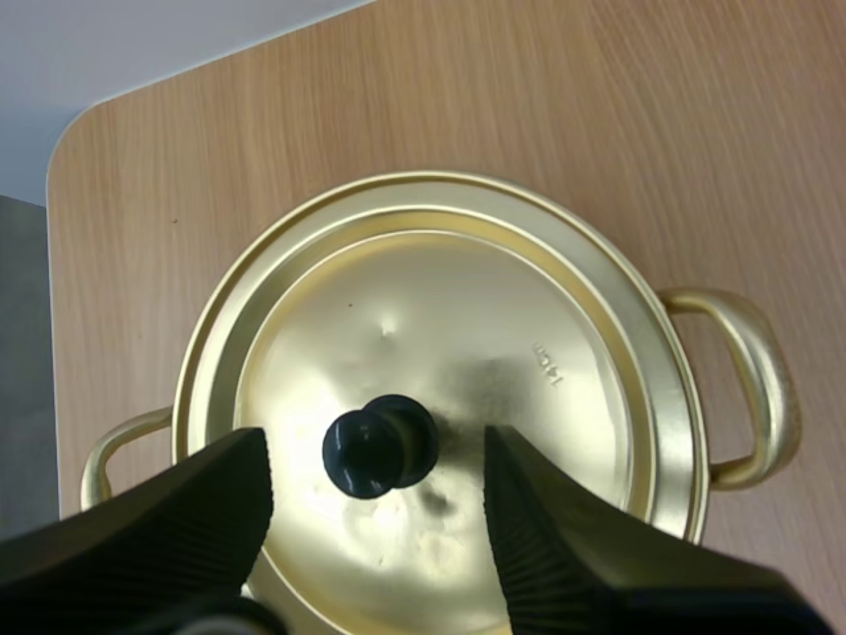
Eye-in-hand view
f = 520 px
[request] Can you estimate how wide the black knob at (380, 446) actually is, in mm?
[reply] 22mm
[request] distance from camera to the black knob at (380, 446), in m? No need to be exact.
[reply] 0.13m
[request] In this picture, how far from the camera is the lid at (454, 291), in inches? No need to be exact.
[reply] 6in
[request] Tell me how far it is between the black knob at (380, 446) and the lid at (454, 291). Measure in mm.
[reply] 56mm
